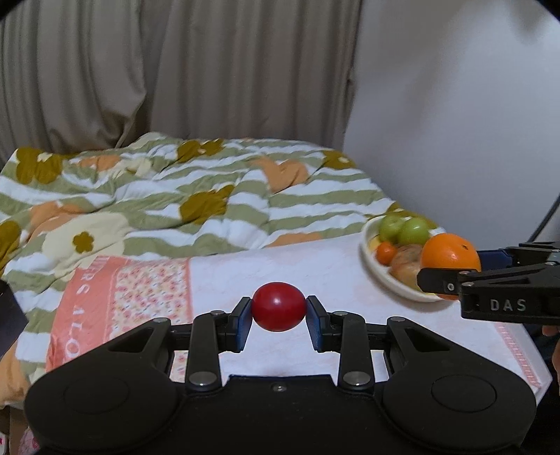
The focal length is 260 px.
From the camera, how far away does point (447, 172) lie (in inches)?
32.13

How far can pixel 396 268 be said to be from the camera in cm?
34.1

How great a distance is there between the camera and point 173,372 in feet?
0.779

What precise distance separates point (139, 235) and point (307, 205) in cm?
53.8

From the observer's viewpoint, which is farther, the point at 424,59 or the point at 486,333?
the point at 424,59

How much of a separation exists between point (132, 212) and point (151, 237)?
0.125 metres

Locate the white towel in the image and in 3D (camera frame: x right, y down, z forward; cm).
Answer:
(315, 265), at (5.4, 3.2, 39.0)

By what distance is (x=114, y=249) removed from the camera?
0.597 m

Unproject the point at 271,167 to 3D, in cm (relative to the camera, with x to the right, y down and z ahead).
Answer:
(-2.8, -28.3, 93.6)

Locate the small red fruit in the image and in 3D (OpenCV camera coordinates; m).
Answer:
(279,307), at (0.000, 0.034, 0.140)

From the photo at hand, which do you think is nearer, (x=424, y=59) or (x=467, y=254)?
(x=467, y=254)

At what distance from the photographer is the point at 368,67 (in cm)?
105.1

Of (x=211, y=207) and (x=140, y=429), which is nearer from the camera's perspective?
(x=140, y=429)

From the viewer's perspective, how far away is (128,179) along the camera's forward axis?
31.01 inches

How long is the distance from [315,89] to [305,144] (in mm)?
373

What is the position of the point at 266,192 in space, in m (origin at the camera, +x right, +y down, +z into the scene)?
(-0.043, -0.171, 0.848)

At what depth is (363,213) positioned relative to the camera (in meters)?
0.842

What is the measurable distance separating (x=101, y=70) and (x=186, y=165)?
653 millimetres

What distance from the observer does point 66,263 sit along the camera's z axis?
1.709 feet
